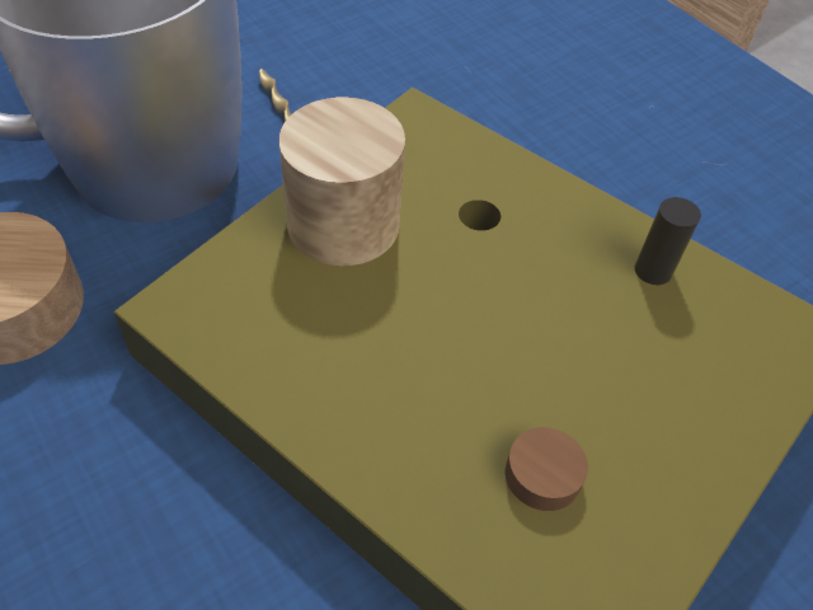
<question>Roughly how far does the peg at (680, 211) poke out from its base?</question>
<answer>Approximately 2.8 centimeters.</answer>
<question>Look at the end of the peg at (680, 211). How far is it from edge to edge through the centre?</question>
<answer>Approximately 1.2 centimeters.</answer>
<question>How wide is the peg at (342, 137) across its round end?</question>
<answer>Approximately 3.8 centimeters.</answer>
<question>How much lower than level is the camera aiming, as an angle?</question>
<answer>Approximately 53°.</answer>
